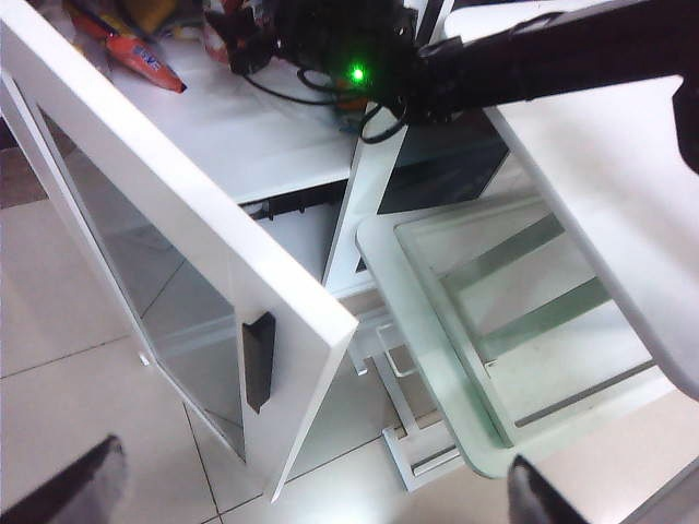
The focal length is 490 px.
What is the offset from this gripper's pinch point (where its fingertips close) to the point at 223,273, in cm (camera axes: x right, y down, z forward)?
(-6.1, -3.3, 16.1)

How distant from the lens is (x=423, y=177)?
2.854 ft

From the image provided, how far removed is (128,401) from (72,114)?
0.870m

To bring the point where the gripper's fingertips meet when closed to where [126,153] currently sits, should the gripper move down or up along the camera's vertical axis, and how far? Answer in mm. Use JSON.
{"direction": "up", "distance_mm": 95}

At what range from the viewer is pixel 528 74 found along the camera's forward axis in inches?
14.38

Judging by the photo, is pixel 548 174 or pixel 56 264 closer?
pixel 548 174

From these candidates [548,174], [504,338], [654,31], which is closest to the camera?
[654,31]

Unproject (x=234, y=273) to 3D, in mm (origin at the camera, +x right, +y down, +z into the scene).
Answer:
(-61, 5, 243)

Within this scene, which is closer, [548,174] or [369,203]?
[548,174]

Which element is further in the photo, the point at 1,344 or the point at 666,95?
the point at 1,344

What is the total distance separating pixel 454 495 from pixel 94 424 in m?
0.744

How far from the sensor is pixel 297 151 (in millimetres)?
775

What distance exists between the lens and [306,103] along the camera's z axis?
792 mm

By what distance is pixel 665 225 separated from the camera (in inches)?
17.15

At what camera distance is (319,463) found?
103.6 cm

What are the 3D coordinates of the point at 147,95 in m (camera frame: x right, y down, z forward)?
(-0.328, -0.262, 0.776)

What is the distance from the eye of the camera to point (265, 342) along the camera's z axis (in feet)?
0.808

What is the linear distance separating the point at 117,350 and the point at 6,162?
22.80 inches

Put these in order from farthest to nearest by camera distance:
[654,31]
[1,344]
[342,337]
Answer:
1. [1,344]
2. [654,31]
3. [342,337]

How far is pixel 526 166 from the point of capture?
1.496 feet

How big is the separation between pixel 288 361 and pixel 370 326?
3.017 feet

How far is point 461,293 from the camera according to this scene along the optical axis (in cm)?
80.9

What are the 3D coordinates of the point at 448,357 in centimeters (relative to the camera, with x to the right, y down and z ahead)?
(13.9, 14.6, 76.9)

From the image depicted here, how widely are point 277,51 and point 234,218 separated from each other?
1.105 ft

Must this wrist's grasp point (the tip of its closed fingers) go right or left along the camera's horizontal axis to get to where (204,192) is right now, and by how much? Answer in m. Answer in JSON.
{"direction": "left", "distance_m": 0.064}

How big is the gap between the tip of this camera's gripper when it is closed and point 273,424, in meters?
0.300

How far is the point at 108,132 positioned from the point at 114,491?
214 mm
